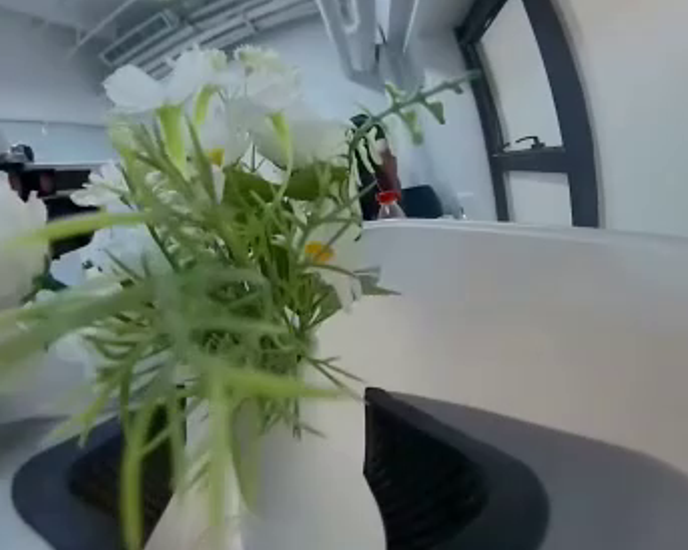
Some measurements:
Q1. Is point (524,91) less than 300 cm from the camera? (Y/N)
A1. Y.

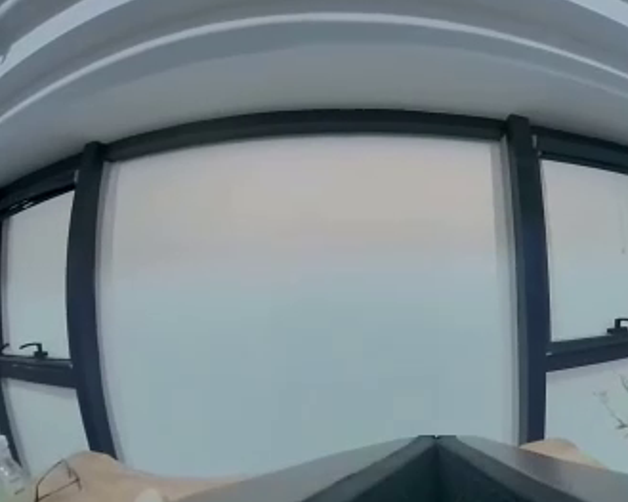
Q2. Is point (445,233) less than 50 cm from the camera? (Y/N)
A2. N.

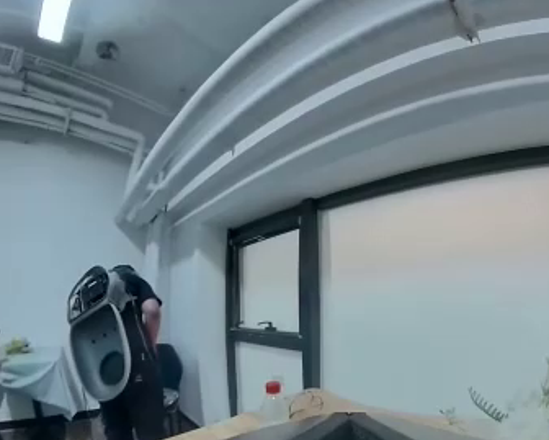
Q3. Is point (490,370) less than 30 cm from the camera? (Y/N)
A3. N.

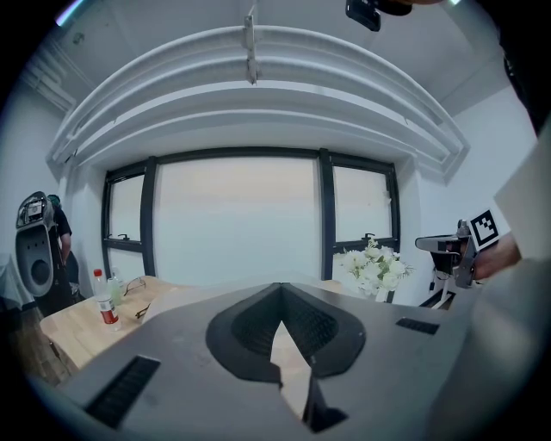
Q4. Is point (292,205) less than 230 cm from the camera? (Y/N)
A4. Y.

